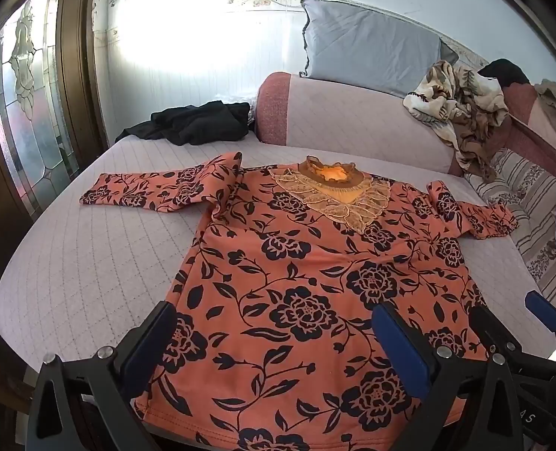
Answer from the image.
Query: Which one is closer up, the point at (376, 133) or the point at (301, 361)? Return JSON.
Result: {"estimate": "point at (301, 361)"}
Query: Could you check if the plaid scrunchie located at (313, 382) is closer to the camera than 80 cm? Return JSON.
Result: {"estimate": null}
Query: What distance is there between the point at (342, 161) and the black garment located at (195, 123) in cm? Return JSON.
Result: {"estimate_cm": 43.6}
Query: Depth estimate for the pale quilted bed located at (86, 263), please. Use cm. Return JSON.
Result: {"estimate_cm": 27.2}
